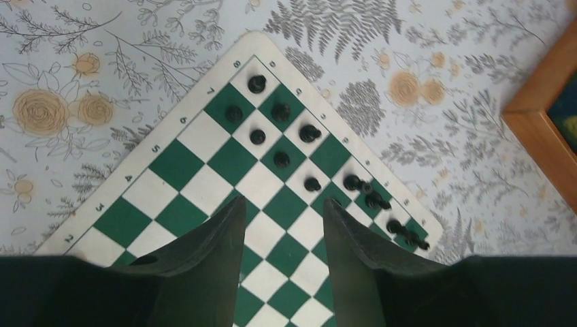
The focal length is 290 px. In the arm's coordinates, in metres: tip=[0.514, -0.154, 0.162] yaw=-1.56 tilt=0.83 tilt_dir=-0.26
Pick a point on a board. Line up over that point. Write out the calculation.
Board: at (197, 163)
Spot straight below the gripper: (244, 173)
Error right in the picture: about -0.046 m
Error up in the picture: about 0.009 m
Picture right, in the arm's axes = (cos(yaw), sin(yaw)) = (cos(-1.56), sin(-1.56)) = (0.011, -1.000)
Picture up, in the arm's axes = (-sin(yaw), cos(yaw)) = (1.000, 0.011)
Move = error right * picture right + error up * picture up = -0.046 * (0.011, -1.000) + 0.009 * (1.000, 0.011) = (0.008, 0.046) m
Target = tip + move = (0.514, -0.154) + (0.008, 0.046) = (0.522, -0.108) m
Length of the move = sqrt(0.008^2 + 0.046^2) = 0.047 m
Already lined up (within 0.02 m)? 0.047 >= 0.02, so no
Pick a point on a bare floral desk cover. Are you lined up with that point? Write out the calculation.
Bare floral desk cover: at (419, 65)
Spot straight below the gripper: (244, 173)
Error right in the picture: about 0.203 m
Error up in the picture: about 0.123 m
Picture right, in the arm's axes = (cos(yaw), sin(yaw)) = (cos(-1.56), sin(-1.56)) = (0.011, -1.000)
Picture up, in the arm's axes = (-sin(yaw), cos(yaw)) = (1.000, 0.011)
Move = error right * picture right + error up * picture up = 0.203 * (0.011, -1.000) + 0.123 * (1.000, 0.011) = (0.125, -0.202) m
Target = tip + move = (0.514, -0.154) + (0.125, -0.202) = (0.639, -0.356) m
Length of the move = sqrt(0.125^2 + (-0.202)^2) = 0.238 m
Lined up (within 0.02 m)? 0.238 >= 0.02, so no
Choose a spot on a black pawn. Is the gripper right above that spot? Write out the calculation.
Black pawn: at (257, 82)
Spot straight below the gripper: (244, 173)
Error right in the picture: about 0.012 m
Error up in the picture: about 0.090 m
Picture right, in the arm's axes = (cos(yaw), sin(yaw)) = (cos(-1.56), sin(-1.56)) = (0.011, -1.000)
Picture up, in the arm's axes = (-sin(yaw), cos(yaw)) = (1.000, 0.011)
Move = error right * picture right + error up * picture up = 0.012 * (0.011, -1.000) + 0.090 * (1.000, 0.011) = (0.090, -0.011) m
Target = tip + move = (0.514, -0.154) + (0.090, -0.011) = (0.604, -0.165) m
Length of the move = sqrt(0.090^2 + (-0.011)^2) = 0.091 m
Lined up (within 0.02 m)? 0.091 >= 0.02, so no
